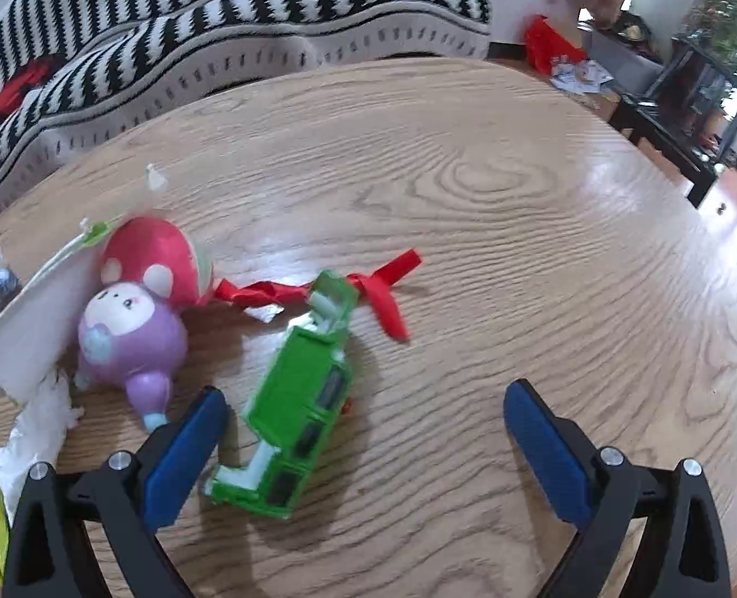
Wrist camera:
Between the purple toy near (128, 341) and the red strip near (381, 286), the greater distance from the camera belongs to the red strip.
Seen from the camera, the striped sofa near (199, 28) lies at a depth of 16.5 inches.
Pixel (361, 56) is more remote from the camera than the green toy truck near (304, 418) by 19.1 inches.
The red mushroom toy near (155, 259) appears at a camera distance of 3.9 inches.
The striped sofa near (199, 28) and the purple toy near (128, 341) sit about 26.1 inches from each other.
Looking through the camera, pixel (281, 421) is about 3.4 inches away.
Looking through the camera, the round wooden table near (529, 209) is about 6.5 inches away.
